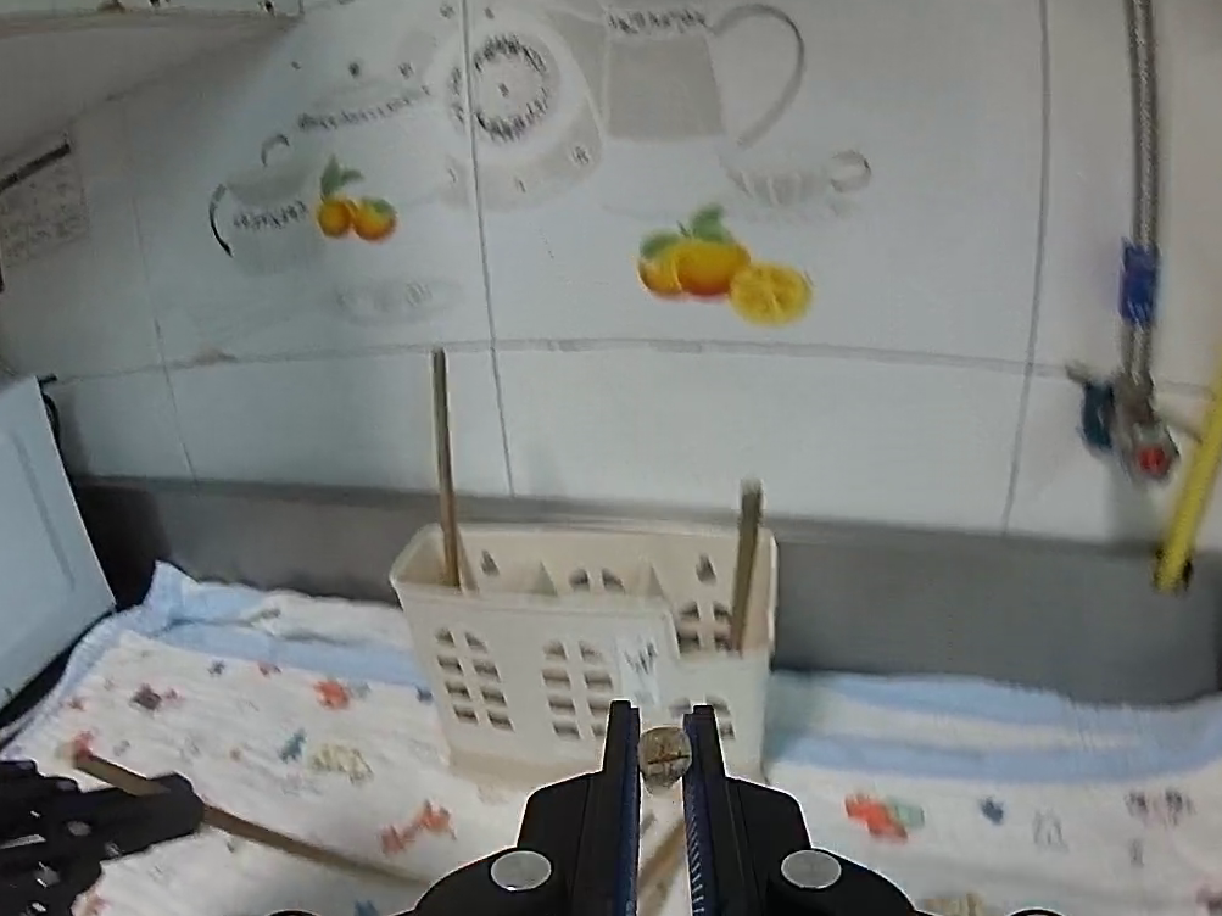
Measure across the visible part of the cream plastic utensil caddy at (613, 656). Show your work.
Real size ≈ 18.8 cm
Endpoints: (417, 654), (769, 658)
Size in pixels = sqrt((769 - 417)^2 + (658 - 654)^2) = 352 px
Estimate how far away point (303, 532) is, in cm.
55.1
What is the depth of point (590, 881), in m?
0.081
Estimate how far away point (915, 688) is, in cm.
47.0
